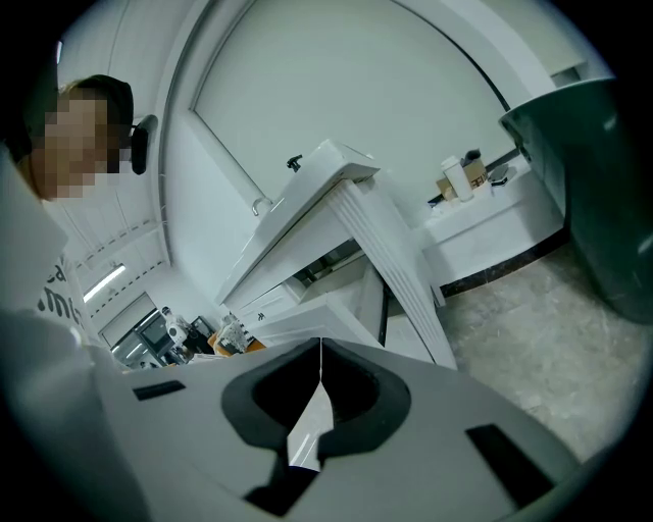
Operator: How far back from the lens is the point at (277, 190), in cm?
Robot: around 100.4 cm
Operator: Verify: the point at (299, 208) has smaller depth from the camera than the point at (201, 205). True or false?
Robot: true
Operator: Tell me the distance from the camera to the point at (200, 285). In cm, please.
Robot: around 246.2 cm
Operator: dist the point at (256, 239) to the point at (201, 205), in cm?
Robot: around 144.3 cm
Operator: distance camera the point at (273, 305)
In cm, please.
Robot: around 54.7 cm
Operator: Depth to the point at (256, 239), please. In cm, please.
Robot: around 32.8 cm
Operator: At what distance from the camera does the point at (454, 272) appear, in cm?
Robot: around 61.8 cm
